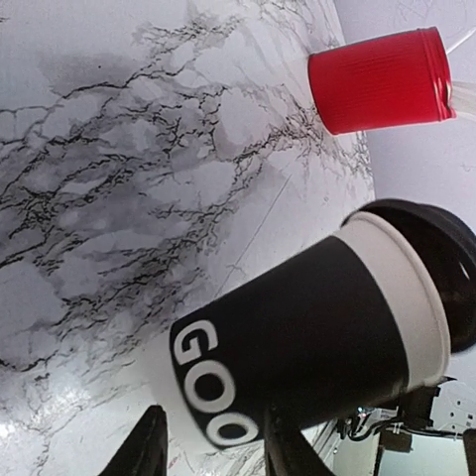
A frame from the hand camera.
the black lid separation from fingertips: 109 millimeters
